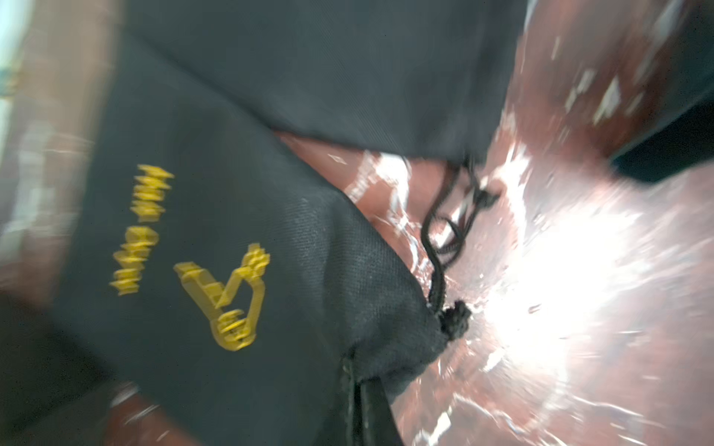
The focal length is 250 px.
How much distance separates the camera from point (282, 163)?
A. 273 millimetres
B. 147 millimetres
B

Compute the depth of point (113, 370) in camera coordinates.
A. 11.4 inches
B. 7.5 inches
B

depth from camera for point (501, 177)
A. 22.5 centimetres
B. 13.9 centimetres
B

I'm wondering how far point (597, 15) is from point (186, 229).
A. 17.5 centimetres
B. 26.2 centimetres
B

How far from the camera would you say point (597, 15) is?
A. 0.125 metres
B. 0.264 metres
A

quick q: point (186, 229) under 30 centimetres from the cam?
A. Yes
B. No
A

